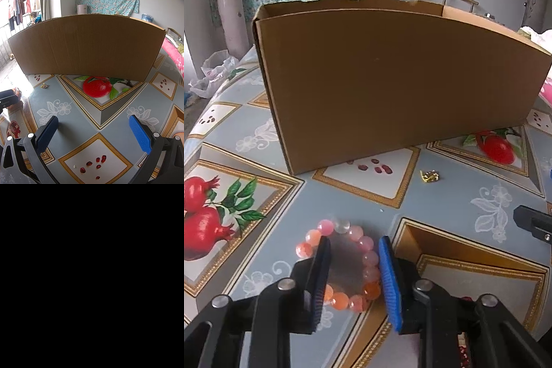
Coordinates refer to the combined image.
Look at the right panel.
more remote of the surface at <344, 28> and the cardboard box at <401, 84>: The cardboard box at <401, 84>.
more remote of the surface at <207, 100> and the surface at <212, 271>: The surface at <207, 100>.
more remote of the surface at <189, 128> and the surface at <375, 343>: The surface at <189, 128>.
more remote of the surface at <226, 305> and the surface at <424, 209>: The surface at <424, 209>.
